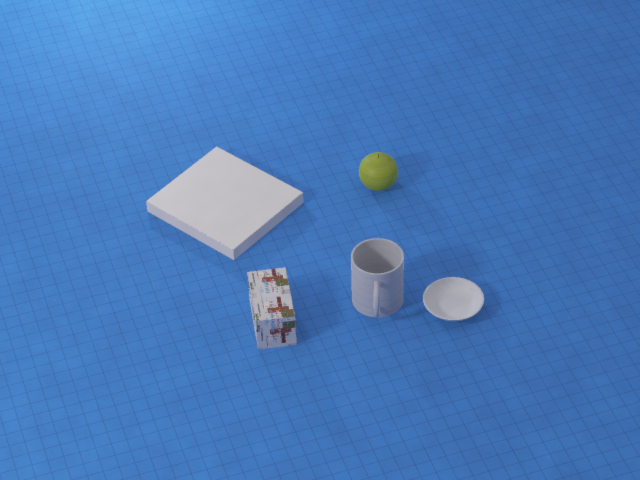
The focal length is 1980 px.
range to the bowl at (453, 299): 11.3 ft
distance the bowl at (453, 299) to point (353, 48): 2.4 ft
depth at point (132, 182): 12.1 ft
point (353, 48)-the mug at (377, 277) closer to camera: the mug at (377, 277)
